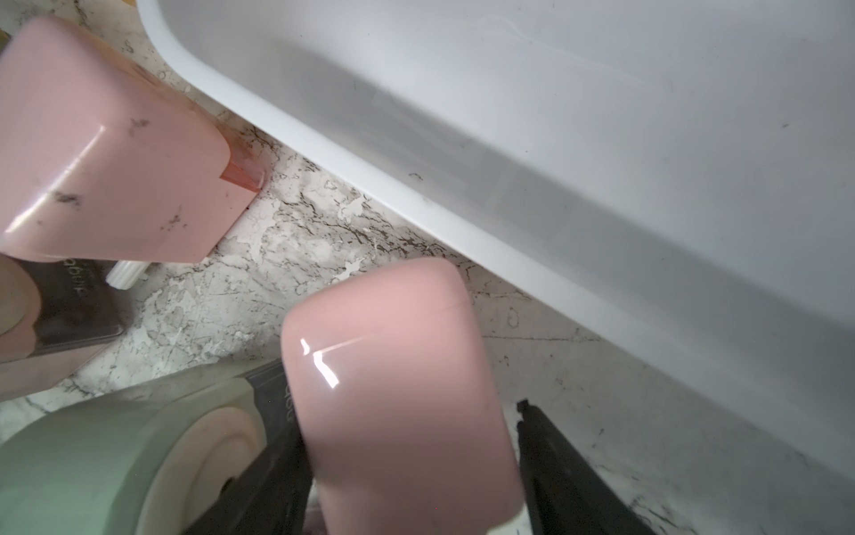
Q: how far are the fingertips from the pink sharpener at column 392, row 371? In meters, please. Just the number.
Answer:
0.033
